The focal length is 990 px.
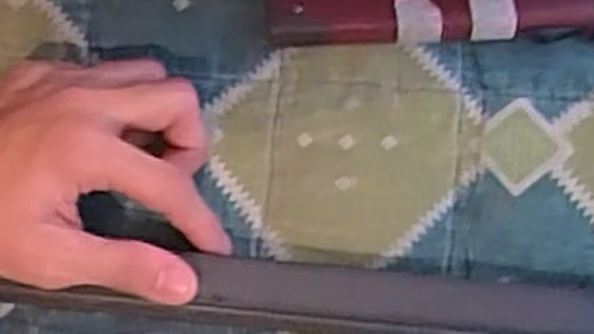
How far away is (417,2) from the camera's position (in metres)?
0.421

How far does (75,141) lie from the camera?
0.374 m

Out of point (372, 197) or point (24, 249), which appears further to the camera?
point (372, 197)

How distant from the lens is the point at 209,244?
1.325 feet

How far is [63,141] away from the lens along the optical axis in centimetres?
37.3

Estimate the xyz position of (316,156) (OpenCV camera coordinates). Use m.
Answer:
(0.008, -0.005, 0.429)

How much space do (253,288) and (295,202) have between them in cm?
4.3

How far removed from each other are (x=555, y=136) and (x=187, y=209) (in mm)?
161

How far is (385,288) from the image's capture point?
1.328ft

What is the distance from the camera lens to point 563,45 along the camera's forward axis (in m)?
0.440

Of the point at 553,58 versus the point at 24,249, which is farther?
the point at 553,58

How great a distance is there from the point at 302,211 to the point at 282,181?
0.016 metres

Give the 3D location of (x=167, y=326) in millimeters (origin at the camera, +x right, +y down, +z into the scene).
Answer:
(-53, 66, 409)

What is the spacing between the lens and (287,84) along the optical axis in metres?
0.437

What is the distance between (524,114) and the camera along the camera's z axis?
433 mm

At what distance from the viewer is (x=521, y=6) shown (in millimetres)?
418

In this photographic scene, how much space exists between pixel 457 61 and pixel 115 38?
15.1 cm

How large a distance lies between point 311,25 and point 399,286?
11.5 cm

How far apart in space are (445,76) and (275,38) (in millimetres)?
77

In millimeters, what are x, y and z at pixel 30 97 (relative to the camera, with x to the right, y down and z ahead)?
(-106, -28, 395)
